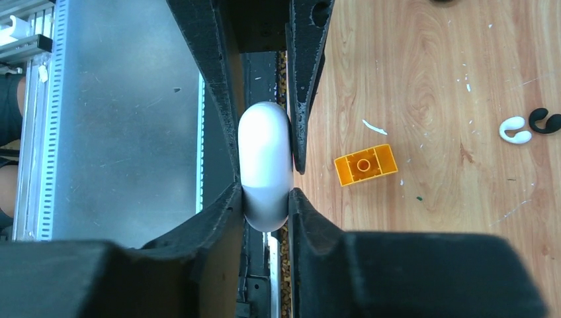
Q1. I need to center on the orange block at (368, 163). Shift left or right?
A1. right

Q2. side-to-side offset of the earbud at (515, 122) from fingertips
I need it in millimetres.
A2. 242 mm to the right, more or less.

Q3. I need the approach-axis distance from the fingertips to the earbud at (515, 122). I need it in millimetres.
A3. Approx. 124 mm.

